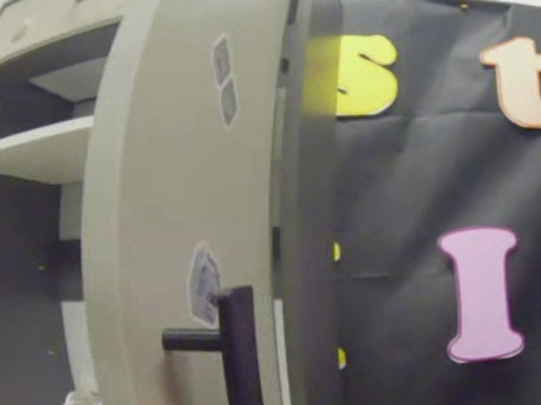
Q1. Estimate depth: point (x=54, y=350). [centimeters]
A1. 68.8 cm

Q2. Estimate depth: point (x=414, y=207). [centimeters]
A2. 89.9 cm

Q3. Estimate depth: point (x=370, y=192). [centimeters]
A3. 93.9 cm

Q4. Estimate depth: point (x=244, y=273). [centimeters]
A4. 30.7 cm

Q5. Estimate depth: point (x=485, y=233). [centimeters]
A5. 82.9 cm

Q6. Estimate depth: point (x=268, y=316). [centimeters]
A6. 37.1 cm

